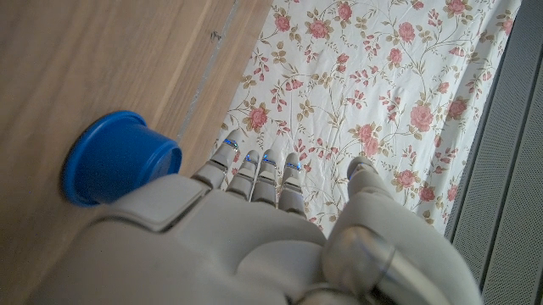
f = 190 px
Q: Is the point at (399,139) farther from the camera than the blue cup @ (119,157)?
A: Yes.
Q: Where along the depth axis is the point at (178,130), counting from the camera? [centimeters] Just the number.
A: 27.8
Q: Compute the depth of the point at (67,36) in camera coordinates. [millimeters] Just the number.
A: 99
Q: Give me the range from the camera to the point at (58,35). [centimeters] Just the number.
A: 9.6
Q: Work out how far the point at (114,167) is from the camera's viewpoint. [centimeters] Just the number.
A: 13.6
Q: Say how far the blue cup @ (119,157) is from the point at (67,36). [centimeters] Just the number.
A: 7.0
